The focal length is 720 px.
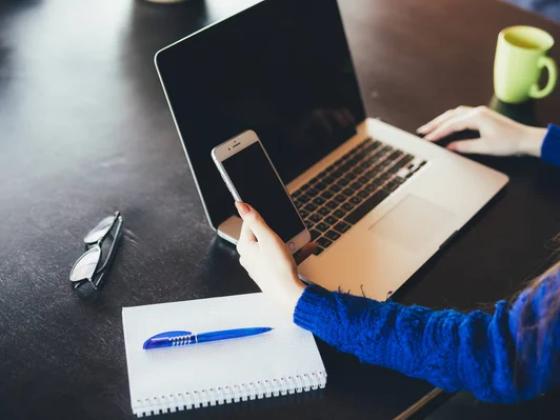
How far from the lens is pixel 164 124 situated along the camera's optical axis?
1.26 metres

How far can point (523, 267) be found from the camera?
1.02 meters

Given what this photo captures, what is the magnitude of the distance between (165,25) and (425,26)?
22.5 inches

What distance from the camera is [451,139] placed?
1.28m

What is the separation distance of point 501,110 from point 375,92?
0.79 ft

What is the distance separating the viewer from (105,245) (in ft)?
3.36

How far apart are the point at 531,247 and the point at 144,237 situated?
57 centimetres

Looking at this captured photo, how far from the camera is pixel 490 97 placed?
1.40 m

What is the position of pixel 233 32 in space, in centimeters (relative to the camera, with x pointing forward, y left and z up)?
(105, 7, 26)

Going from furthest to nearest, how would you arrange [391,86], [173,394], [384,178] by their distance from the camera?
[391,86]
[384,178]
[173,394]

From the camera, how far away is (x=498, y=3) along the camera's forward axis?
1700mm

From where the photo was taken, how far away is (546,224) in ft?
3.61

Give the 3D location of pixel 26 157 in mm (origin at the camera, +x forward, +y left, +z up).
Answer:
(1177, 413, 86)

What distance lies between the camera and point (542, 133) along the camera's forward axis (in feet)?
4.03

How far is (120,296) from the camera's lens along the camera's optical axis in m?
0.95

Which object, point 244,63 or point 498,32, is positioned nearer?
point 244,63

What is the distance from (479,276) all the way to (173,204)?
0.47 meters

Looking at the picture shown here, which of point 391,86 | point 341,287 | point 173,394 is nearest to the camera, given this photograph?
point 173,394

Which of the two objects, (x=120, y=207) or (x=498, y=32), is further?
(x=498, y=32)

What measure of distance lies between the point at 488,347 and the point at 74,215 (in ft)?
2.03

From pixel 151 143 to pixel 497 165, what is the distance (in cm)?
59

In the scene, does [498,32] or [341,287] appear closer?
[341,287]

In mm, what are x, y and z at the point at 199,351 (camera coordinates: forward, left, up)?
(869, 97, -170)
